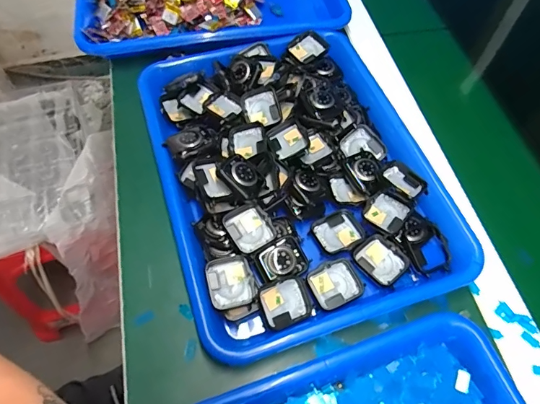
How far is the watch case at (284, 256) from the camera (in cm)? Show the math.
Endpoints: (259, 271), (303, 251)
Real size ≈ 4.1 cm
Size in the image = √((303 - 259)² + (271 - 251)²) = 48 px
Focal length ≈ 410 px
Depth = focal length × real size / size in the image = 410 × 4.1 / 48 = 35.0 cm
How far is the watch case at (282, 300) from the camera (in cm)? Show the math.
Endpoints: (262, 311), (309, 294)
Real size ≈ 4.2 cm
Size in the image = √((309 - 262)² + (311 - 294)²) = 50 px
Depth = focal length × real size / size in the image = 410 × 4.2 / 50 = 34.4 cm
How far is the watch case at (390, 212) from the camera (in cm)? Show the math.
Endpoints: (368, 200), (404, 222)
Real size ≈ 4.0 cm
Size in the image = √((404 - 368)² + (222 - 200)²) = 42 px
Depth = focal length × real size / size in the image = 410 × 4.0 / 42 = 39.0 cm
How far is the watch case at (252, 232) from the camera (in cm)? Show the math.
Endpoints: (237, 208), (261, 248)
Real size ≈ 4.0 cm
Size in the image = √((261 - 237)² + (248 - 208)²) = 47 px
Depth = focal length × real size / size in the image = 410 × 4.0 / 47 = 34.9 cm
